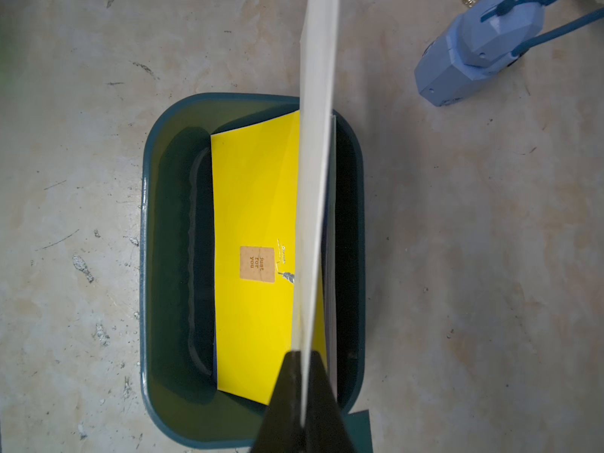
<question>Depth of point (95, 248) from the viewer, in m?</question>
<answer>0.234 m</answer>
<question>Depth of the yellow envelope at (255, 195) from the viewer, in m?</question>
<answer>0.203 m</answer>
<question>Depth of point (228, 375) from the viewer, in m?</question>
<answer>0.226 m</answer>
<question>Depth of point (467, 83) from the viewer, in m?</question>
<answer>0.239 m</answer>
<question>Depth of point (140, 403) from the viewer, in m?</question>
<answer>0.240 m</answer>
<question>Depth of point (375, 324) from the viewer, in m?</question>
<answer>0.275 m</answer>
